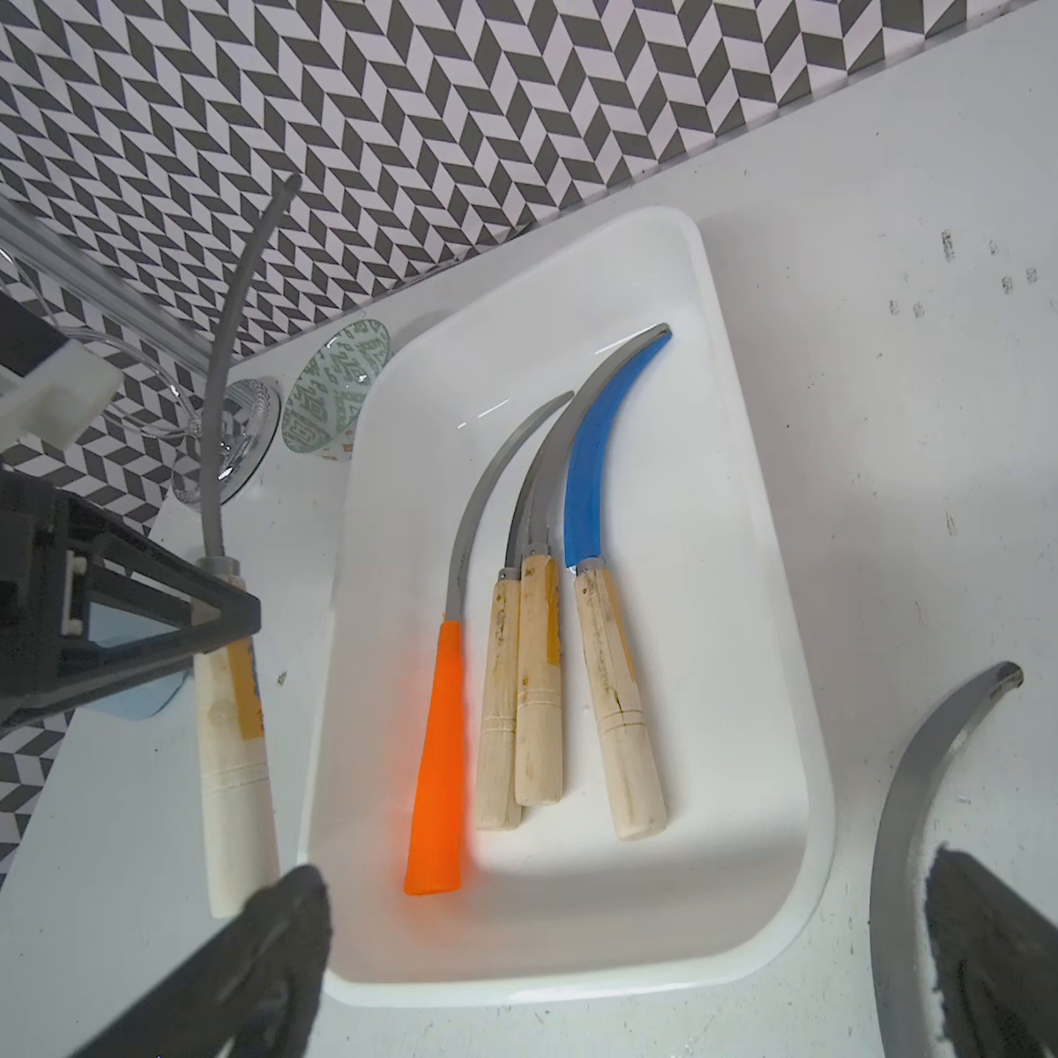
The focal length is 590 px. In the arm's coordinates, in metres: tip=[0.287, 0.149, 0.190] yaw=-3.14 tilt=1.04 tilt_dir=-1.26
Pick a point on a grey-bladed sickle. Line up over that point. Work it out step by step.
Grey-bladed sickle: at (532, 424)
Where the gripper would land: (797, 896)
Offset right in the picture: about -0.133 m
Offset up in the picture: about 0.264 m
Picture right, in the arm's axes = (cos(yaw), sin(yaw)) = (cos(-3.14), sin(-3.14)) = (-1.000, -0.002)
Picture up, in the arm's axes = (-sin(yaw), cos(yaw)) = (0.002, -1.000)
Move = offset right * picture right + offset up * picture up = -0.133 * (-1.000, -0.002) + 0.264 * (0.002, -1.000) = (0.134, -0.264) m
Target = tip + move = (0.287, 0.149) + (0.134, -0.264) = (0.421, -0.115) m
Length of the move = sqrt(0.134^2 + (-0.264)^2) = 0.296 m
Lined up before the move (within 0.02 m)? 0.296 >= 0.02, so no
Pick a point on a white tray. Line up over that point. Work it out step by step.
White tray: at (578, 912)
Where the gripper would land: (797, 896)
Offset right in the picture: about -0.093 m
Offset up in the picture: about -0.007 m
Picture right, in the arm's axes = (cos(yaw), sin(yaw)) = (cos(-3.14), sin(-3.14)) = (-1.000, -0.002)
Picture up, in the arm's axes = (-sin(yaw), cos(yaw)) = (0.002, -1.000)
Move = offset right * picture right + offset up * picture up = -0.093 * (-1.000, -0.002) + (-0.007) * (0.002, -1.000) = (0.093, 0.007) m
Target = tip + move = (0.287, 0.149) + (0.093, 0.007) = (0.380, 0.156) m
Length of the move = sqrt(0.093^2 + 0.007^2) = 0.093 m
Lined up before the move (within 0.02 m)? 0.093 >= 0.02, so no
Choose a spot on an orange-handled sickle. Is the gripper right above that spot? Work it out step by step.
Orange-handled sickle: at (437, 809)
Where the gripper would land: (797, 896)
Offset right in the picture: about -0.176 m
Offset up in the picture: about 0.035 m
Picture right, in the arm's axes = (cos(yaw), sin(yaw)) = (cos(-3.14), sin(-3.14)) = (-1.000, -0.002)
Picture up, in the arm's axes = (-sin(yaw), cos(yaw)) = (0.002, -1.000)
Move = offset right * picture right + offset up * picture up = -0.176 * (-1.000, -0.002) + 0.035 * (0.002, -1.000) = (0.176, -0.035) m
Target = tip + move = (0.287, 0.149) + (0.176, -0.035) = (0.463, 0.114) m
Length of the move = sqrt(0.176^2 + (-0.035)^2) = 0.179 m
Lined up (within 0.02 m)? 0.179 >= 0.02, so no
